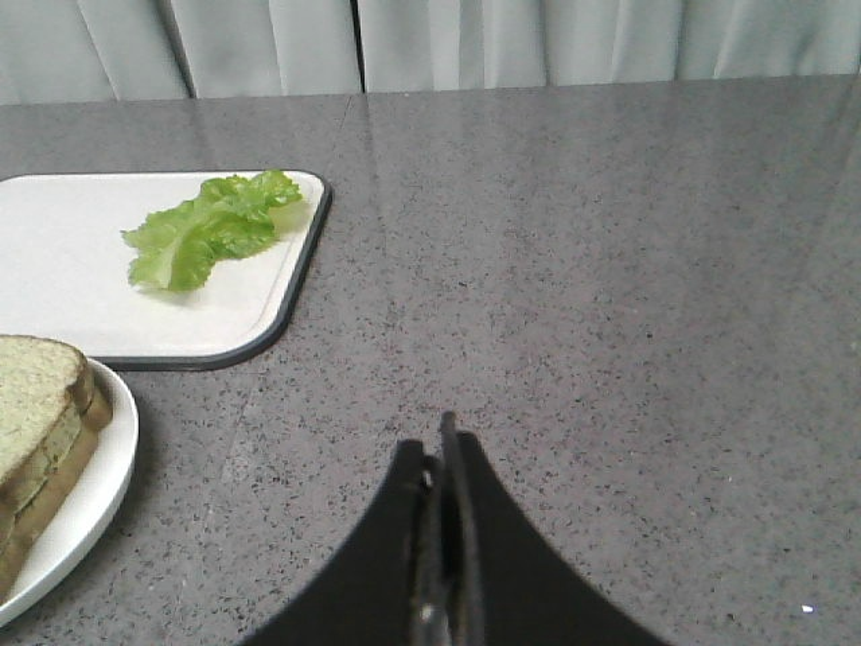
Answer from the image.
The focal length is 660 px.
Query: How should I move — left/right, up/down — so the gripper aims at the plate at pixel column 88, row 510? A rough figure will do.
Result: left by 16 cm / down by 13 cm
